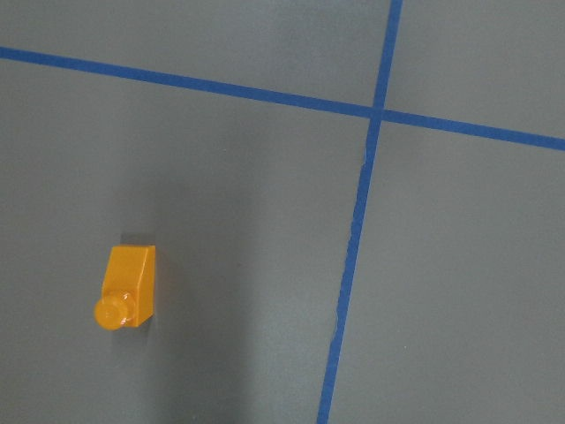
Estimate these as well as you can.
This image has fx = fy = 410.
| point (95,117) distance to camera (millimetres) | 363 |
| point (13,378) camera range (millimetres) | 370 |
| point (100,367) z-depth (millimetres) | 369 |
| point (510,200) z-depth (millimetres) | 363 |
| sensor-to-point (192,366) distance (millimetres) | 369 |
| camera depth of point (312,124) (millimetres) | 362 |
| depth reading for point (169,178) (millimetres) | 365 |
